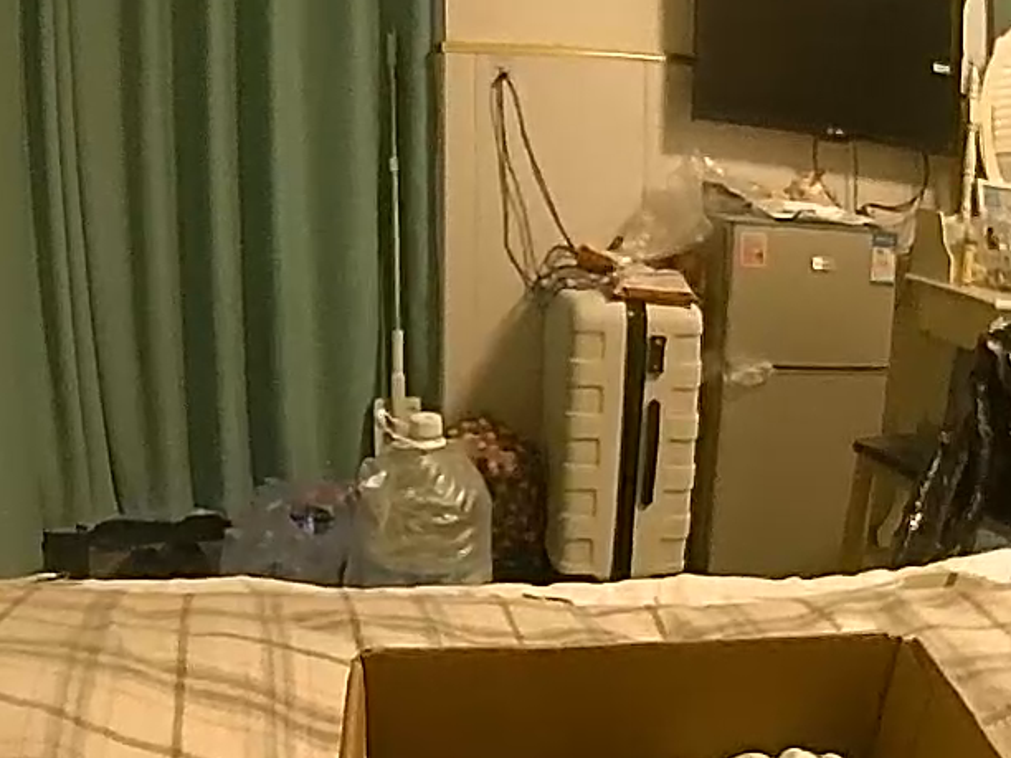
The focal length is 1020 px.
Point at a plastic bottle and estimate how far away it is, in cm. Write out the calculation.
Position in the image: (423, 506)
Edges: (357, 498), (489, 498)
Size in pixels = 489 - 357 = 132 px
True size ~ 24.2 cm
Distance = focal length * true size / size in pixels = 1020 * 24.2 / 132 = 187.0 cm
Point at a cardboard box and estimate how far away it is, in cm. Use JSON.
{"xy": [488, 745], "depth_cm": 37.1}
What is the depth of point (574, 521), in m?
2.039
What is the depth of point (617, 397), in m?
1.940
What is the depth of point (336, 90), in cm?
217.5
